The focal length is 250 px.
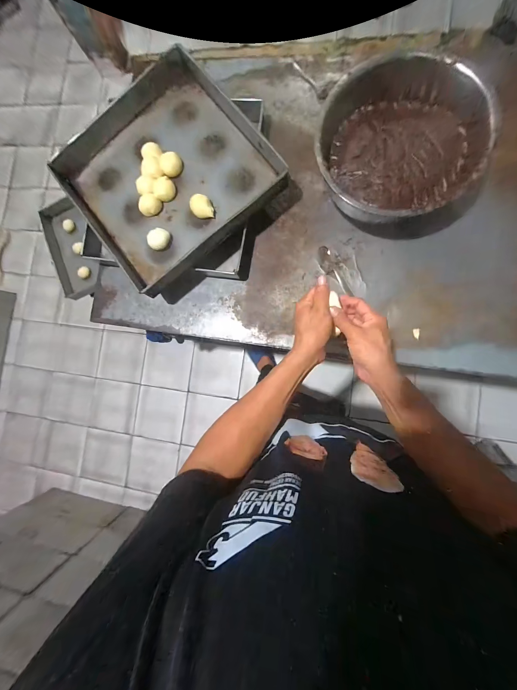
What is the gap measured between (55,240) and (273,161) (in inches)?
49.16

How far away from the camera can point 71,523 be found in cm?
148.1

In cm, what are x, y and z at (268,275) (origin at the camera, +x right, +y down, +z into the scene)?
(2.8, -18.9, 68.5)

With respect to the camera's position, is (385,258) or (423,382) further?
(423,382)

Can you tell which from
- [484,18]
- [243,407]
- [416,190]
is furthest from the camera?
[484,18]

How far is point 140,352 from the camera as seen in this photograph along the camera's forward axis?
5.174ft

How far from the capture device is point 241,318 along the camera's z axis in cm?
68.3

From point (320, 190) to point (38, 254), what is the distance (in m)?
2.235

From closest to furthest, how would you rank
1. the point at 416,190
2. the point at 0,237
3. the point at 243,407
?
the point at 243,407 → the point at 416,190 → the point at 0,237

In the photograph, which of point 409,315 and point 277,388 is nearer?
point 277,388

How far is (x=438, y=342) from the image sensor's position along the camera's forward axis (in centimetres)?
60.5

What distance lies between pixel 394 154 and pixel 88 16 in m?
2.210

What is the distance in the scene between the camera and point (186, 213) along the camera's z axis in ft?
2.160

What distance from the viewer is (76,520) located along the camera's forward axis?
1494mm

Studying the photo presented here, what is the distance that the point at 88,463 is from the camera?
1596mm

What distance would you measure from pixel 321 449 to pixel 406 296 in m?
0.487

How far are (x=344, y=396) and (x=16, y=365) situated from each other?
2251 mm

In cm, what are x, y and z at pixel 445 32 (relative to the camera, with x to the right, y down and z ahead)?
(108.1, -180.2, 145.5)

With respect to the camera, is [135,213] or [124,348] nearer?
[135,213]

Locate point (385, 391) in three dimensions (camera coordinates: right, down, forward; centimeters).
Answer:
(19.0, 7.0, 37.6)

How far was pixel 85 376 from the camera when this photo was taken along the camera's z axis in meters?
1.603

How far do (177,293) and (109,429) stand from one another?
1.320 meters

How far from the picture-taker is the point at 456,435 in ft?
1.073
